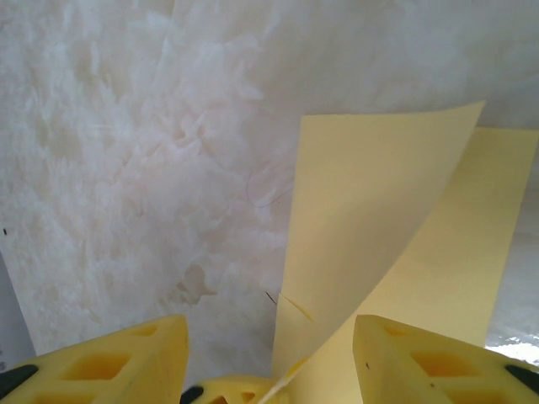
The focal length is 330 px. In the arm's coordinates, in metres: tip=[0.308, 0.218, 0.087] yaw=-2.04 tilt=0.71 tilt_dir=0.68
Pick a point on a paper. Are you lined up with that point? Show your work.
Paper: at (440, 286)
Going straight down, the gripper lands at: (375, 256)
Gap right in the image ≈ 0.029 m
Gap up in the image ≈ -0.008 m
Image right, in the arm's axes = (cos(yaw), sin(yaw)) = (cos(-2.04), sin(-2.04)) = (-0.452, -0.892)
Image up, in the arm's axes = (-sin(yaw), cos(yaw)) = (0.892, -0.452)
Move = gap right · image right + gap up · image up = 0.029 · (-0.452, -0.892) + (-0.008) · (0.892, -0.452) = (-0.020, -0.022) m
Goal = tip + move = (0.308, 0.218) + (-0.020, -0.022) = (0.288, 0.196) m
Distance to move = √((-0.020)² + (-0.022)²) = 0.030 m
Lined up (within 0.02 m)? 0.030 ≥ 0.02, so no
